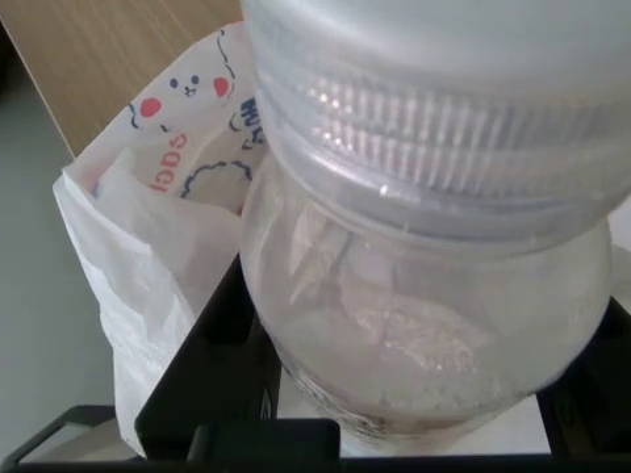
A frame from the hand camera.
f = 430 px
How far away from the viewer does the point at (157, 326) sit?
About 6.5 inches.
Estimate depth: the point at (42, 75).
About 14.8 inches.
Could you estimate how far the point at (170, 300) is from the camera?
About 6.8 inches.
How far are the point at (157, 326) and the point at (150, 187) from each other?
About 3.8 inches.
